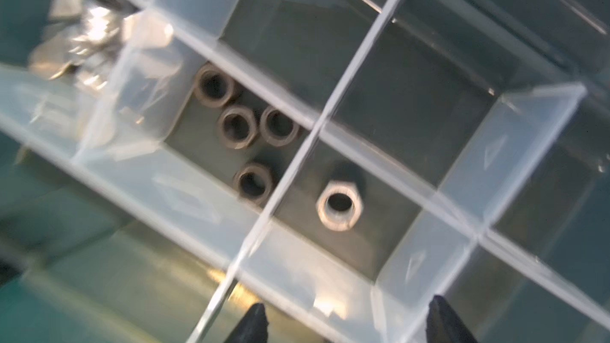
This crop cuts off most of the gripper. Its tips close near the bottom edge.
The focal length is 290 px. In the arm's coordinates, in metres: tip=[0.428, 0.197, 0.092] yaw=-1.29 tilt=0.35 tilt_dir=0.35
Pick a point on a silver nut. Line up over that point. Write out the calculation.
Silver nut: pixel (339, 206)
Where the gripper would land: (338, 242)
Gap right in the image ≈ 0.001 m
Gap up in the image ≈ 0.022 m
Image right, in the arm's axes = (cos(yaw), sin(yaw)) = (cos(-1.29), sin(-1.29)) = (0.277, -0.961)
Image up, in the arm's axes = (-sin(yaw), cos(yaw)) = (0.961, 0.277)
Move = gap right * image right + gap up * image up = 0.001 * (0.277, -0.961) + 0.022 * (0.961, 0.277) = (0.021, 0.005) m
Goal = tip + move = (0.428, 0.197) + (0.021, 0.005) = (0.449, 0.202) m
Length of the move = sqrt(0.021^2 + 0.005^2) = 0.022 m
Lined up before moving (within 0.02 m)? 0.022 >= 0.02, so no
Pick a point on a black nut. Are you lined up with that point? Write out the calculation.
Black nut: pixel (217, 89)
Where the gripper would land: (338, 242)
Gap right in the image ≈ -0.066 m
Gap up in the image ≈ 0.081 m
Image right, in the arm's axes = (cos(yaw), sin(yaw)) = (cos(-1.29), sin(-1.29)) = (0.277, -0.961)
Image up, in the arm's axes = (-sin(yaw), cos(yaw)) = (0.961, 0.277)
Move = gap right * image right + gap up * image up = -0.066 * (0.277, -0.961) + 0.081 * (0.961, 0.277) = (0.060, 0.086) m
Goal = tip + move = (0.428, 0.197) + (0.060, 0.086) = (0.488, 0.283) m
Length of the move = sqrt(0.060^2 + 0.086^2) = 0.105 m
Lined up (within 0.02 m)? 0.105 >= 0.02, so no
